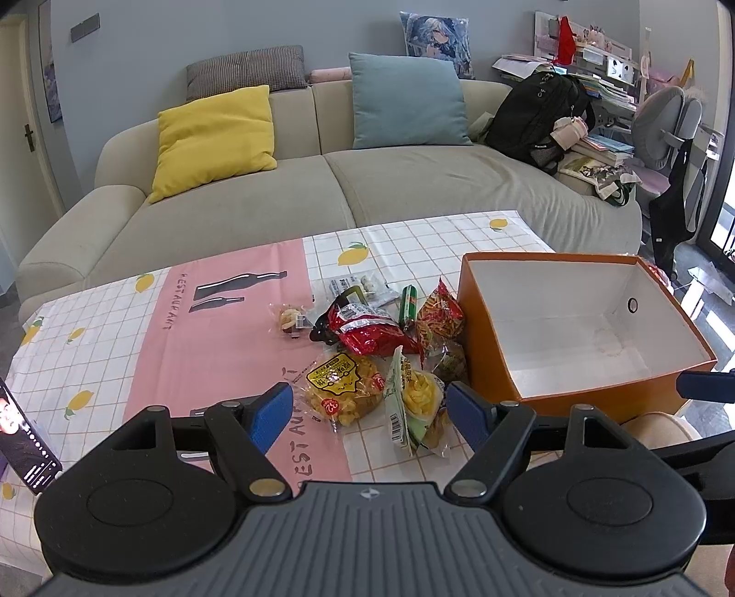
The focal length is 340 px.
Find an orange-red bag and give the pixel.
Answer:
(439, 315)

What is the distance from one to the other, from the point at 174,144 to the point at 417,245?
37.90 inches

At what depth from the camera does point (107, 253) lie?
73.4 centimetres

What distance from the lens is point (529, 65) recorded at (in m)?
1.150

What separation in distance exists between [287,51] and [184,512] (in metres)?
1.547

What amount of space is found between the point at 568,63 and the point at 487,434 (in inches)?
77.21

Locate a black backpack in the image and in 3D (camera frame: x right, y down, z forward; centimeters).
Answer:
[538,115], at (59.4, -67.5, 96.4)

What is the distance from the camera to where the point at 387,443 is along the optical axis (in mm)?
344

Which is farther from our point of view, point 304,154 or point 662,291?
point 304,154

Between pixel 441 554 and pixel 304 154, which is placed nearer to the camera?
pixel 441 554

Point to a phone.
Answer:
(25, 450)

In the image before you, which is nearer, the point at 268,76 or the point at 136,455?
the point at 136,455

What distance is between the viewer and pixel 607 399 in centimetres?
25.2

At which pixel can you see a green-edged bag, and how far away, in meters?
(414,400), 0.308 meters

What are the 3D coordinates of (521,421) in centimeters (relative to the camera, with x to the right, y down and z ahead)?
(4.3, 3.2, 8.6)

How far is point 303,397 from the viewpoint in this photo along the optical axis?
39.3 cm

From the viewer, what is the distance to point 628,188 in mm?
894

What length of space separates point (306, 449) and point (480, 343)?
0.214 meters

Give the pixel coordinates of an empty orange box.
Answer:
[593, 400]

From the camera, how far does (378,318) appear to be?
1.377 feet

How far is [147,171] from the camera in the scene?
3.521 ft

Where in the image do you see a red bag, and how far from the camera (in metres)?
(368, 329), 0.397 metres

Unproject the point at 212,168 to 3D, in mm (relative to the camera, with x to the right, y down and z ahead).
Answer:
(-500, -441, 950)
